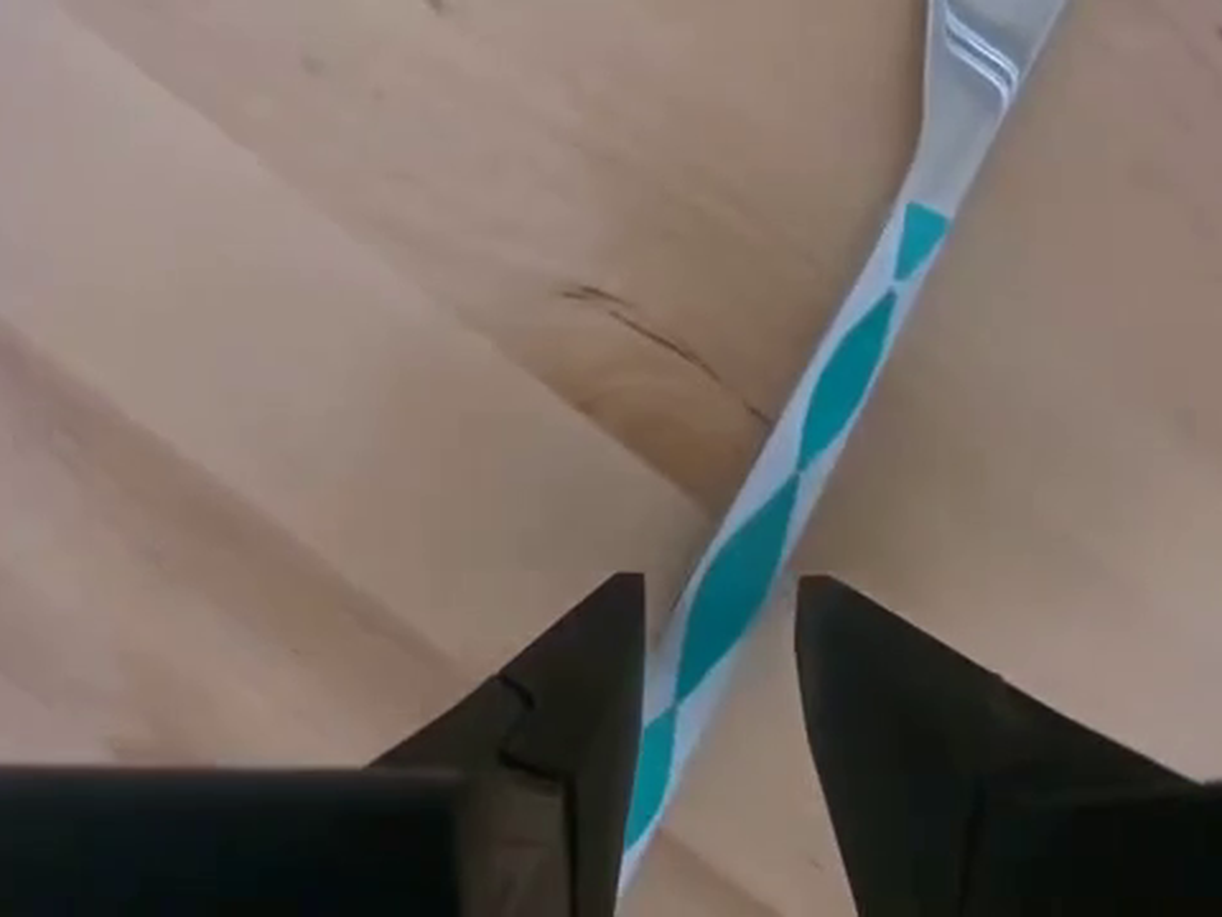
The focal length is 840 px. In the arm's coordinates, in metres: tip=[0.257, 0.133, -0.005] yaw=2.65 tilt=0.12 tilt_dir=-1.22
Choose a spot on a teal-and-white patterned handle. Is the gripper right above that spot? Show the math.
Teal-and-white patterned handle: at (793, 469)
Spot straight below the gripper: (740, 584)
Error right in the picture ≈ 0.006 m
Error up in the picture ≈ 0.016 m
Picture right, in the arm's axes = (cos(yaw), sin(yaw)) = (cos(2.65), sin(2.65)) = (-0.882, 0.472)
Picture up, in the arm's axes = (-sin(yaw), cos(yaw)) = (-0.472, -0.882)
Move = error right × picture right + error up × picture up = 0.006 × (-0.882, 0.472) + 0.016 × (-0.472, -0.882) = (-0.013, -0.011) m
New position = tip + move = (0.257, 0.133) + (-0.013, -0.011) = (0.244, 0.122) m
Length of the move = √((-0.013)² + (-0.011)²) = 0.017 m
Lined up (within 0.02 m)? 0.017 < 0.02, so yes
